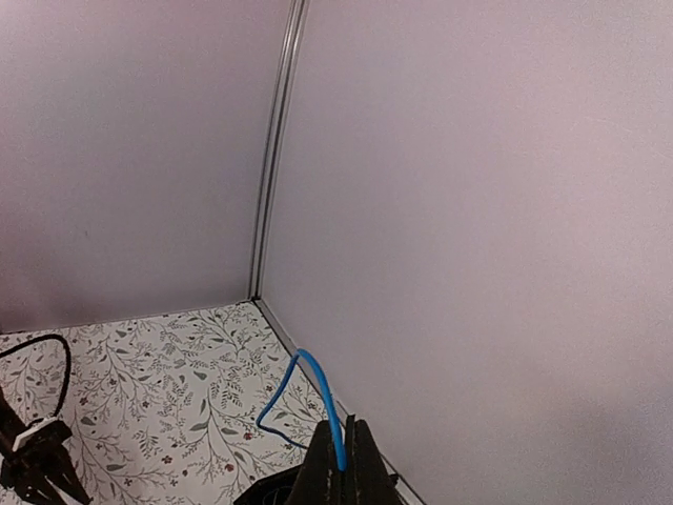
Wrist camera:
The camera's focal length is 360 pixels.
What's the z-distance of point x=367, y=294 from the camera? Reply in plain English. The distance between the lens and point x=367, y=294 is 59.6 centimeters.
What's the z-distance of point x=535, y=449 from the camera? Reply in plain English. The distance between the lens and point x=535, y=449 is 34.4 centimeters.
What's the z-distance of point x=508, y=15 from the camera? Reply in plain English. The distance between the lens and point x=508, y=15 is 32.7 centimeters.
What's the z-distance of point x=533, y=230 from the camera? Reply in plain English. The distance between the lens and point x=533, y=230 is 34.9 centimeters.
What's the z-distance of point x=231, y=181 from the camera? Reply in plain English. The distance between the lens and point x=231, y=181 is 81.8 centimeters.
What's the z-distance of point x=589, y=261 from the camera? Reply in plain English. The distance between the lens and point x=589, y=261 is 29.7 centimeters.
